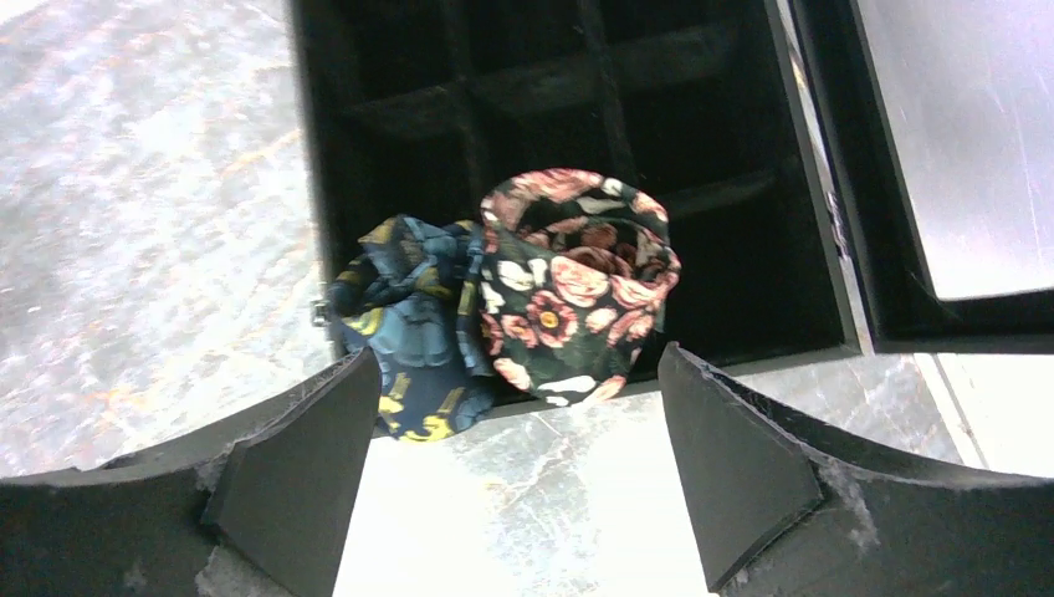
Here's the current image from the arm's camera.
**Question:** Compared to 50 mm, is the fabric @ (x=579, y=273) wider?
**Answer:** Yes.

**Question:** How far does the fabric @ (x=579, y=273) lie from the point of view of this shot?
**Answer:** Roughly 20.5 cm.

